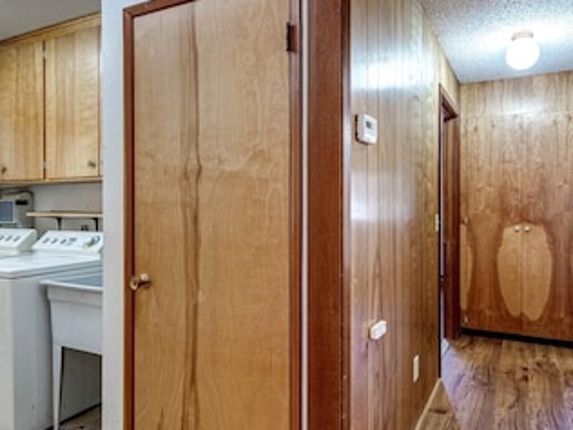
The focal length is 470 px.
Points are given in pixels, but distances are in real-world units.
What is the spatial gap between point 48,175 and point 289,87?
208cm

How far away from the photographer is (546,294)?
152 inches

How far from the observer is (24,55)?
10.2ft

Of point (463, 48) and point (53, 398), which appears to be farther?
point (463, 48)

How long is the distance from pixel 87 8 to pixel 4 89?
0.95m

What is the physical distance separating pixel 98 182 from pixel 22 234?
2.23 ft

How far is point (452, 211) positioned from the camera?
160 inches

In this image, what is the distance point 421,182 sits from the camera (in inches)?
99.6

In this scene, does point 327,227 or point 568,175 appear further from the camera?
point 568,175

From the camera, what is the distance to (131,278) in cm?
187

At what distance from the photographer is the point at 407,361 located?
219 cm

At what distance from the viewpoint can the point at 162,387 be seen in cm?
177

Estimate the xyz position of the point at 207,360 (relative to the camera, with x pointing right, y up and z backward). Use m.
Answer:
(-0.28, -0.53, -1.67)

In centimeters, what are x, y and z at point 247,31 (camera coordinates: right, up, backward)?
(-13, 61, -162)

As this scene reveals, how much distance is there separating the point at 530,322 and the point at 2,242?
13.7 feet

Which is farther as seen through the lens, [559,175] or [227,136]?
[559,175]

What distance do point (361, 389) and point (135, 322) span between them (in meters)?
0.92

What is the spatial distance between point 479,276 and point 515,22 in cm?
221

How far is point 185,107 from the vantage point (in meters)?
1.75

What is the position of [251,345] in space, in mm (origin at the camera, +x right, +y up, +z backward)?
(-118, -449, -1581)

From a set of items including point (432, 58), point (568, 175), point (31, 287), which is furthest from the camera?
point (568, 175)

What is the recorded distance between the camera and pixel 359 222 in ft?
5.10

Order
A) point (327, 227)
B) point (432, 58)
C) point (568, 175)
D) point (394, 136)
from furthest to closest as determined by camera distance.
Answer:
point (568, 175)
point (432, 58)
point (394, 136)
point (327, 227)
